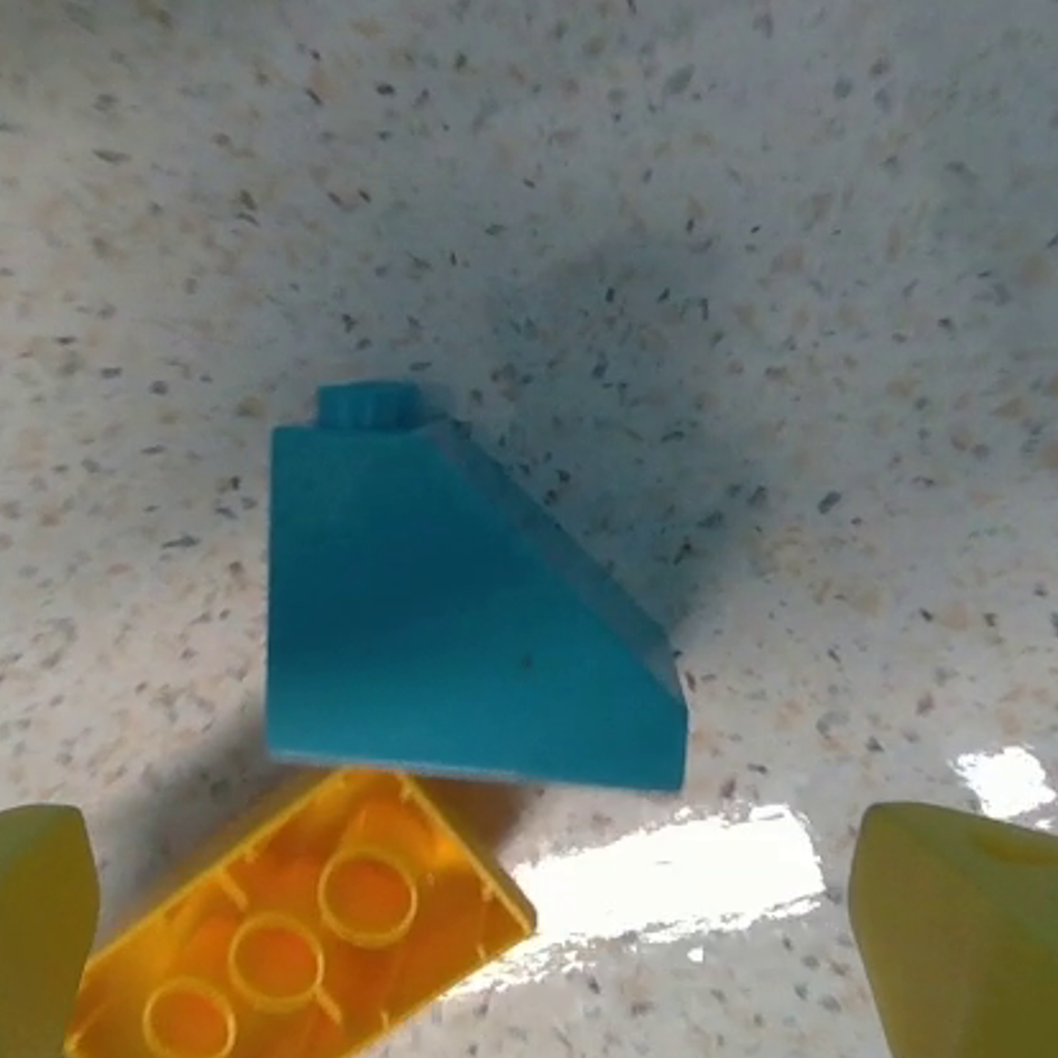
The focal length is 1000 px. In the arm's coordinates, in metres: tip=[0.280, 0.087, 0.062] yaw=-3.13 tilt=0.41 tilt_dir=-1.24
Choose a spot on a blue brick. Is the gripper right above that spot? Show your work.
Blue brick: at (453, 629)
Going straight down, the gripper lands at: (493, 779)
Offset right in the picture ≈ -0.004 m
Offset up in the picture ≈ 0.017 m
Picture right, in the arm's axes = (cos(yaw), sin(yaw)) = (cos(-3.13), sin(-3.13)) = (-1.000, -0.012)
Picture up, in the arm's axes = (-sin(yaw), cos(yaw)) = (0.012, -1.000)
Move = offset right × picture right + offset up × picture up = -0.004 × (-1.000, -0.012) + 0.017 × (0.012, -1.000) = (0.004, -0.017) m
New position = tip + move = (0.280, 0.087) + (0.004, -0.017) = (0.284, 0.070) m
Distance to move = √(0.004² + (-0.017)²) = 0.017 m
Lined up (within 0.02 m)? 0.017 < 0.02, so yes
